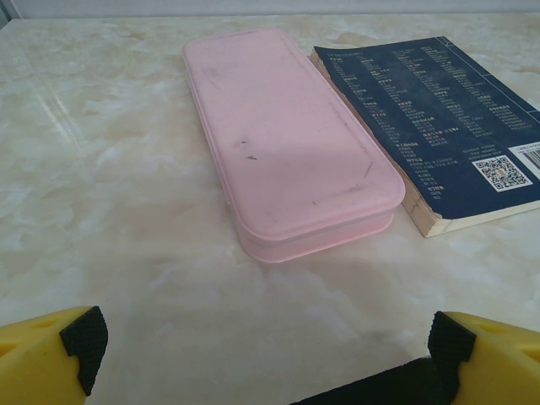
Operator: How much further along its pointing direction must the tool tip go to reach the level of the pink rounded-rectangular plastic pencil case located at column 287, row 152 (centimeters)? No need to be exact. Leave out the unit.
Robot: 11
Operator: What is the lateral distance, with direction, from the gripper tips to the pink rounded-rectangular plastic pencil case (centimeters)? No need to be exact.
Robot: 1 right
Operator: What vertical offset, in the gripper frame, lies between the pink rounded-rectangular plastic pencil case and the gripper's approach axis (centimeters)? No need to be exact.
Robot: 2 up
